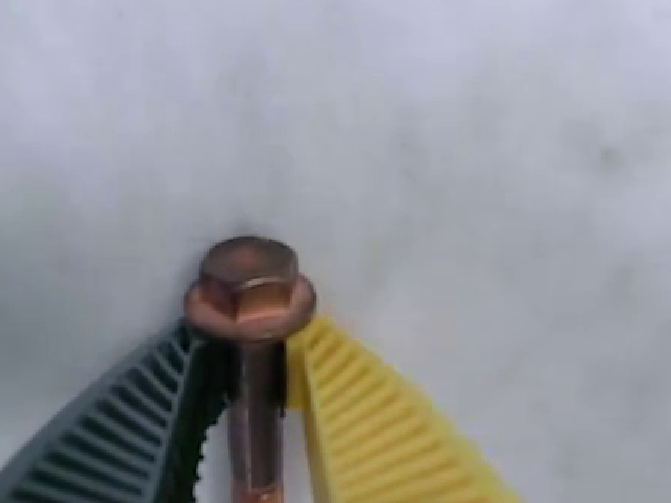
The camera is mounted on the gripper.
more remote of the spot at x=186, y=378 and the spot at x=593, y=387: spot at x=593, y=387
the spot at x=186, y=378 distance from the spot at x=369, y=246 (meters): 0.037
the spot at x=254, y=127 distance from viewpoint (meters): 0.105
